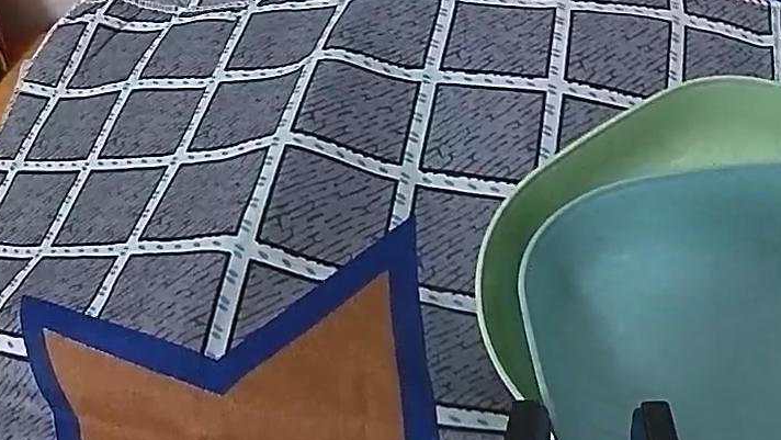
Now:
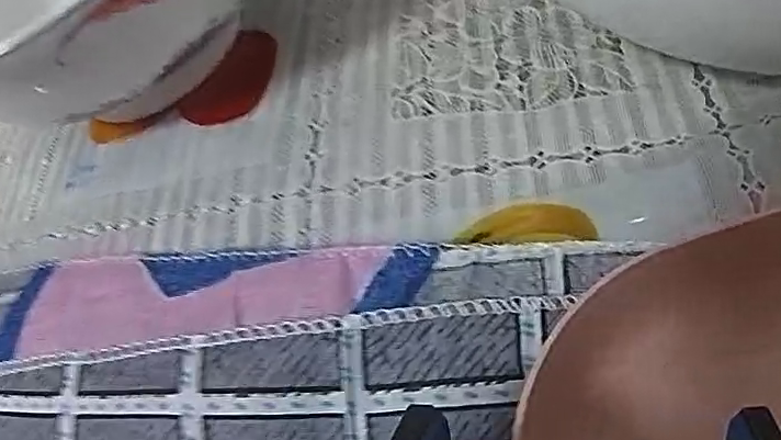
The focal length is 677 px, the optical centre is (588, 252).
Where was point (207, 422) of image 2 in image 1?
[687, 30]
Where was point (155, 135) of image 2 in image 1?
out of view
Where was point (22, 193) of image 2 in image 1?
out of view
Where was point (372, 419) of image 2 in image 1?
out of view
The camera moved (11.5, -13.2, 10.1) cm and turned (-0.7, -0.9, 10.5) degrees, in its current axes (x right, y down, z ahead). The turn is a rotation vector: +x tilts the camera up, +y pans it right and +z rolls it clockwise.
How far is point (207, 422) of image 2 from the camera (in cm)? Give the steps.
In image 1: (687, 30)
Lens distortion: too large to triangulate
Estimated depth ~ 13.9 cm
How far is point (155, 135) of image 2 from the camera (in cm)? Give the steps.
In image 1: out of view, so can't triangulate
Estimated depth ~ 20.1 cm
